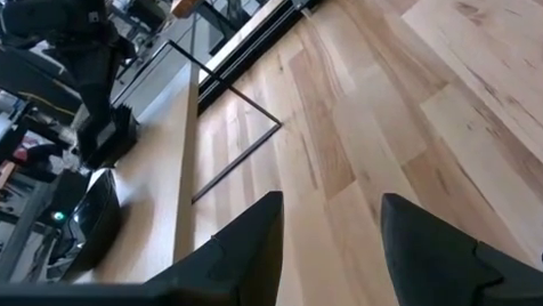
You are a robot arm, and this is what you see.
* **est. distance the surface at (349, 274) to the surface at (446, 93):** 0.186 meters
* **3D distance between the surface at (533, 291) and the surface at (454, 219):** 0.234 meters
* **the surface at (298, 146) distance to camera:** 0.453 meters
